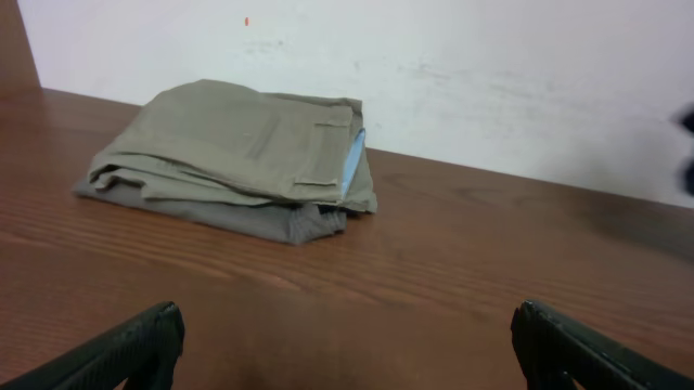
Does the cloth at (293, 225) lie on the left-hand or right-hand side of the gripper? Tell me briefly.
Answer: Left!
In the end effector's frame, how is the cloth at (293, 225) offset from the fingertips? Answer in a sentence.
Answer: Shift 0.06 meters to the left, 0.12 meters down and 0.25 meters forward.
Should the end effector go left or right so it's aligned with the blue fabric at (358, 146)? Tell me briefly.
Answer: Confirmed: right.
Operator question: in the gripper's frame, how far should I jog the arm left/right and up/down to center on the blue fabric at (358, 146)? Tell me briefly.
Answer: Move 0.01 meters to the right and 0.08 meters down.
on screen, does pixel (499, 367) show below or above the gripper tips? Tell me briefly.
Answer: In the photo, pixel (499, 367) is below the gripper tips.
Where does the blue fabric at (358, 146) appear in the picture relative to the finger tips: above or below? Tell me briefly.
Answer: In the picture, the blue fabric at (358, 146) is above the finger tips.
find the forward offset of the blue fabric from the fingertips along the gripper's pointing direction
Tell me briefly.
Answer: 0.40 meters ahead.
